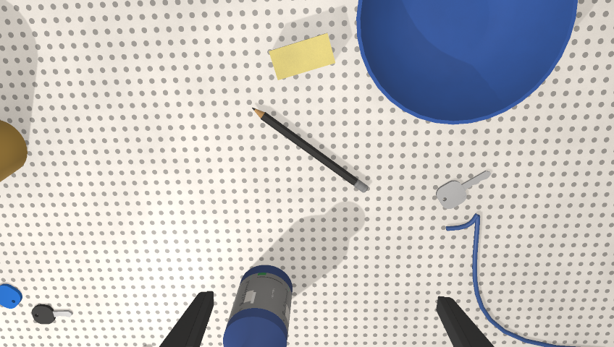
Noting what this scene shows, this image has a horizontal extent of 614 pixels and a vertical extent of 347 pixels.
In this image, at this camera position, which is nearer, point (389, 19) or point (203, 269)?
point (389, 19)

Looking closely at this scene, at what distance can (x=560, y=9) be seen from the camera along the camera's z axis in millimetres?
316

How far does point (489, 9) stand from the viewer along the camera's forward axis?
1.140ft

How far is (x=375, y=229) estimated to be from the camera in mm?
421

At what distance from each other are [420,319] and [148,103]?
1.174 ft

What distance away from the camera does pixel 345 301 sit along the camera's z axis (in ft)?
1.477

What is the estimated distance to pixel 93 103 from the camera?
0.388m

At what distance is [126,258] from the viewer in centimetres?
44.1

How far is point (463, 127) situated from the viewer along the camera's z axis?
0.385 m

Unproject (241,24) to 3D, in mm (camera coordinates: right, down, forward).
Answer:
(-57, -130, 361)

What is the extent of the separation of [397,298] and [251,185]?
19.8cm

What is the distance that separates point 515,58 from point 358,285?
264 millimetres

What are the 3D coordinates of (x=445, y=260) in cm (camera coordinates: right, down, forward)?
(14.3, 9.0, 43.1)

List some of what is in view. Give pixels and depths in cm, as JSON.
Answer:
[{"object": "bowl", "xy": [462, 53], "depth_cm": 36.0}, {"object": "key", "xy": [457, 190], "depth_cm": 40.2}, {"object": "block", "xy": [302, 56], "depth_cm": 34.8}, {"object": "pencil", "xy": [311, 150], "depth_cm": 38.8}, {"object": "bottle", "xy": [261, 309], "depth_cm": 36.9}]

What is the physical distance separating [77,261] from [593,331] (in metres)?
0.562

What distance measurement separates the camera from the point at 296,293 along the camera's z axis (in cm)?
44.9

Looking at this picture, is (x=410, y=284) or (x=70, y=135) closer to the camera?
(x=70, y=135)

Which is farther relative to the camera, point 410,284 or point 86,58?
point 410,284
